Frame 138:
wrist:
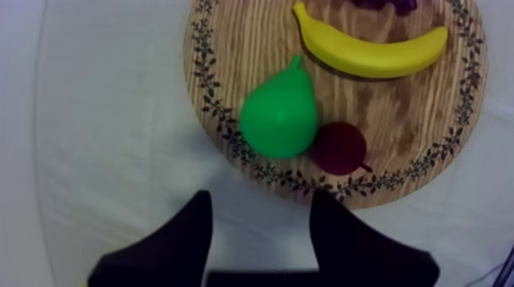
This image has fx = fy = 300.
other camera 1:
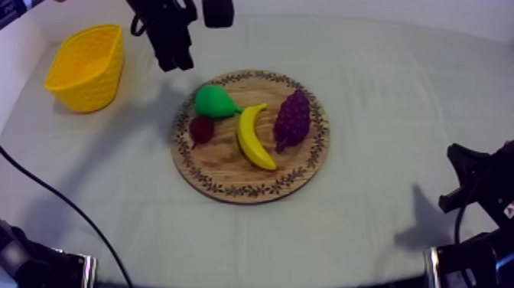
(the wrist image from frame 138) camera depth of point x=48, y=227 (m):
0.415
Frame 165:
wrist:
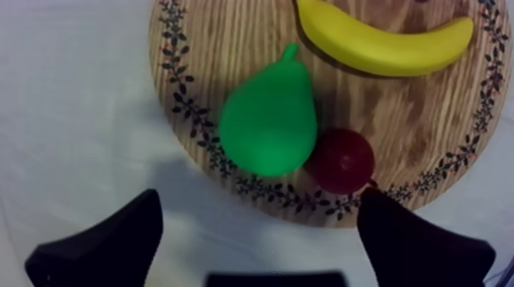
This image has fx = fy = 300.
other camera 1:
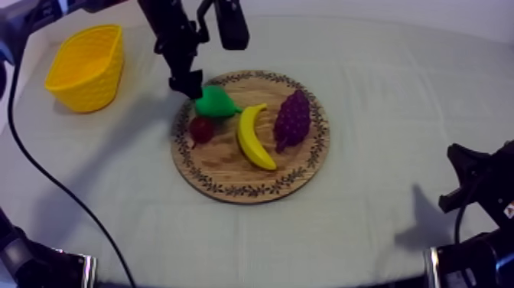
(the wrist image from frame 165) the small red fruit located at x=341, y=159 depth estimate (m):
0.207
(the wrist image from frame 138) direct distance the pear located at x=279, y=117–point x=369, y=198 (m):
0.139
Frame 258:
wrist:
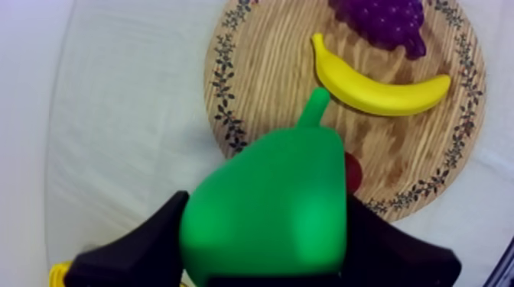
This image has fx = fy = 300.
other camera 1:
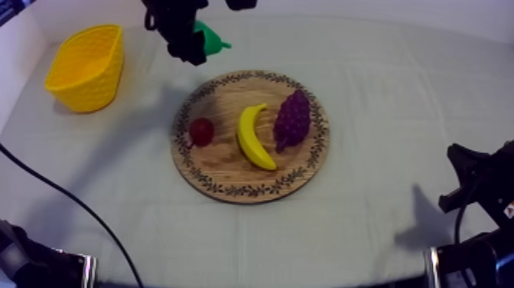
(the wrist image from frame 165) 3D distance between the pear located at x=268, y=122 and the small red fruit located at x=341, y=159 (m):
0.061
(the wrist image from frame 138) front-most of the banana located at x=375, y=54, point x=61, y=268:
banana located at x=375, y=54
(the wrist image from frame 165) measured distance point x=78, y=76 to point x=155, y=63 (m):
0.097
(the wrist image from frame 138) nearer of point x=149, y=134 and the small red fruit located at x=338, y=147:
small red fruit located at x=338, y=147
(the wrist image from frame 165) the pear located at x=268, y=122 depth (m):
0.189
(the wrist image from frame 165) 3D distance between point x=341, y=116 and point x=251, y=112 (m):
0.090
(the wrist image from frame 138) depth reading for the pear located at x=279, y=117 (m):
0.249
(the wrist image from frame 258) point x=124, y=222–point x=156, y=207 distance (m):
0.070
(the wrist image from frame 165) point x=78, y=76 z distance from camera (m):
0.252
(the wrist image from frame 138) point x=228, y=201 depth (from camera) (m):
0.336
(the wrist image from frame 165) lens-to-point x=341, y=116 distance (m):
0.241
